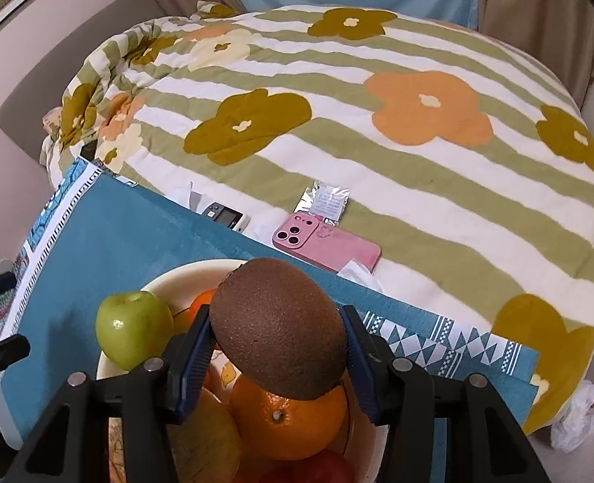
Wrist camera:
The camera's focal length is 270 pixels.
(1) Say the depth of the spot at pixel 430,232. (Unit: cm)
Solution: 36.3 cm
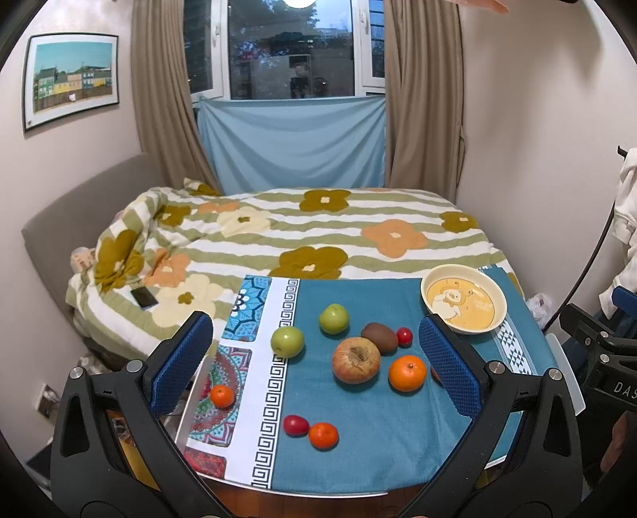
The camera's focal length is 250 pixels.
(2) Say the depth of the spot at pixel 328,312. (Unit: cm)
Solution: 40.0 cm
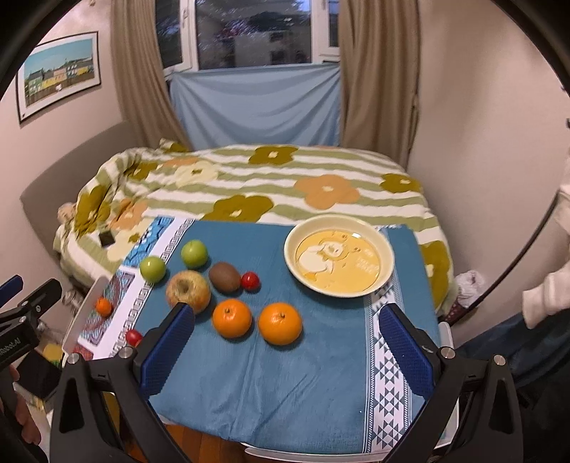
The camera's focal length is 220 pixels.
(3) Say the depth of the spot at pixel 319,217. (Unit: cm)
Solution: 44.5 cm
